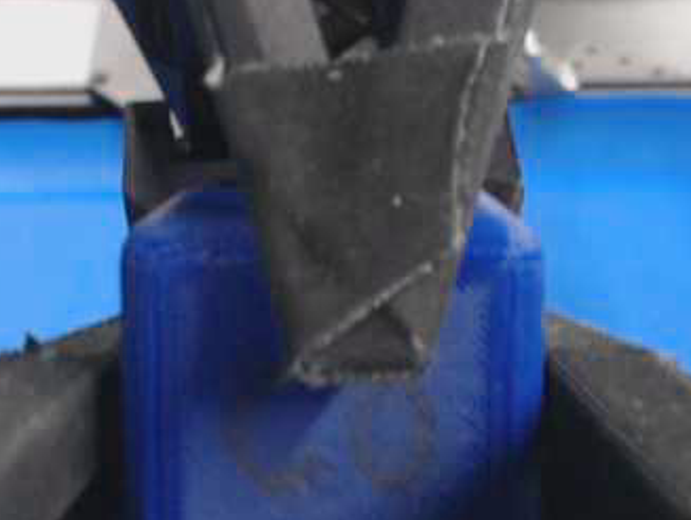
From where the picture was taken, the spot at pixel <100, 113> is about 66 cm away.
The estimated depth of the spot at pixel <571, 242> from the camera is 62 cm.
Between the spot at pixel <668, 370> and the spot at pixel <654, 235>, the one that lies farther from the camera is the spot at pixel <654, 235>.
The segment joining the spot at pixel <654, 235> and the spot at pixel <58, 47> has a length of 33 cm.
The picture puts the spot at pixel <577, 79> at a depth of 70 cm.
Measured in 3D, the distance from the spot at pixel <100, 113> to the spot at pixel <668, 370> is 56 cm.
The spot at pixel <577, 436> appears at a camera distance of 13 cm.
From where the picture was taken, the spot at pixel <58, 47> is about 73 cm away.
